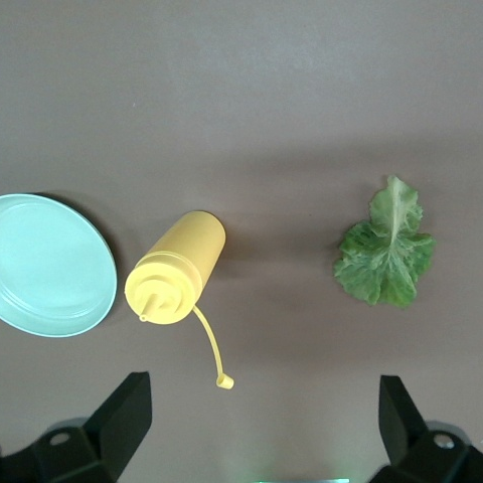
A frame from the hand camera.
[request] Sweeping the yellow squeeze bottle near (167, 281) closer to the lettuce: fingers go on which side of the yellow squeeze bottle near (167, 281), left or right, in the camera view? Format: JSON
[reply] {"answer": "left"}
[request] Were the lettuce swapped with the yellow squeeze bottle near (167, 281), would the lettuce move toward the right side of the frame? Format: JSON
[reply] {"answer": "no"}
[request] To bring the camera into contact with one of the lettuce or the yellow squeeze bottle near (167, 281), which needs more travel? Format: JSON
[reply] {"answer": "the lettuce"}
